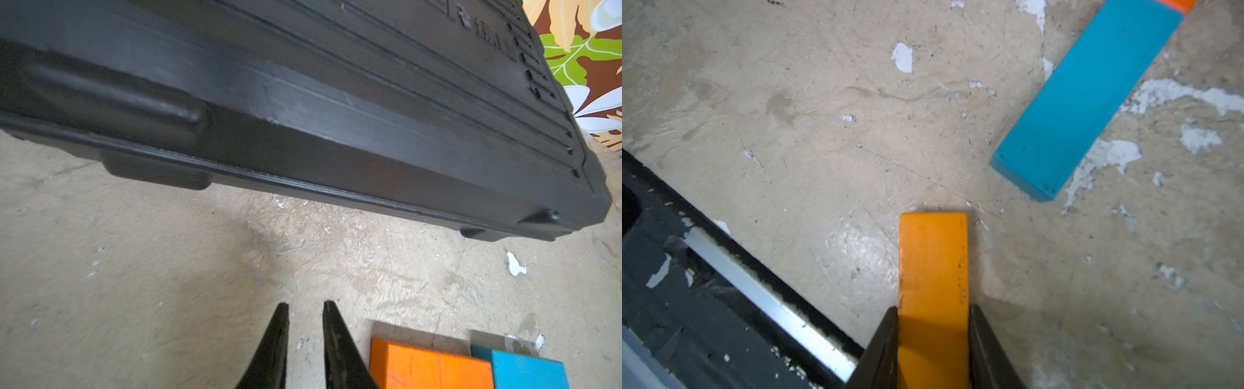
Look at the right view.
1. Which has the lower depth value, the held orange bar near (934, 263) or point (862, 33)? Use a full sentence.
Looking at the held orange bar near (934, 263) and point (862, 33), what sits nearer the lens is the held orange bar near (934, 263).
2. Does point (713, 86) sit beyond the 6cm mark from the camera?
Yes.
